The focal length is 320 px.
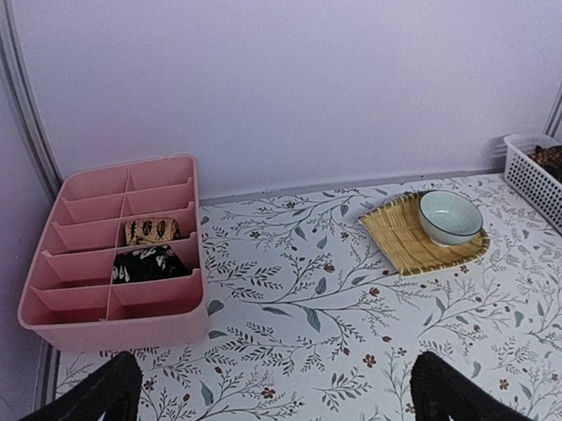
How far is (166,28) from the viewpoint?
378mm

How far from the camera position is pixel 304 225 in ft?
1.722

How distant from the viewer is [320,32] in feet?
1.417

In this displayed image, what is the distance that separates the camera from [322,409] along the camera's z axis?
0.307 metres

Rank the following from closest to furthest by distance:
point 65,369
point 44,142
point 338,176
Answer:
point 65,369
point 44,142
point 338,176

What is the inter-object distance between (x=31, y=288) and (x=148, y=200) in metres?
0.227

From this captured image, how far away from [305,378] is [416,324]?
0.168m

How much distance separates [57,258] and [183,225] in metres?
0.190

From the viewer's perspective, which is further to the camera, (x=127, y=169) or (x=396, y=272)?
(x=127, y=169)

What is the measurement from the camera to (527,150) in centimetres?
66.5

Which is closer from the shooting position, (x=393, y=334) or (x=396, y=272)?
(x=393, y=334)

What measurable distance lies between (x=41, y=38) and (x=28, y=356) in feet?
1.474

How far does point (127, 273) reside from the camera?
1.147 feet

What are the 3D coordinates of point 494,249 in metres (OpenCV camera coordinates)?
(0.389, 0.070, 0.492)

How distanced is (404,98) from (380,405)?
1.630 ft

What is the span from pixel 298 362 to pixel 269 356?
35mm

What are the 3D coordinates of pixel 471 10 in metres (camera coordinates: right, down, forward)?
(0.348, -0.362, 0.435)

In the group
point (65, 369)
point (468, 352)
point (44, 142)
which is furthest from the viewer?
point (44, 142)

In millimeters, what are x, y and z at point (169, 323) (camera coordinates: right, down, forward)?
(-115, 118, 306)

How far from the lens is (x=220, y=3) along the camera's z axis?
14.70 inches

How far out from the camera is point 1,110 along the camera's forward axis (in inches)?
12.62

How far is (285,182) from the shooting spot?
603 mm

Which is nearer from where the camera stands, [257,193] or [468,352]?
[468,352]
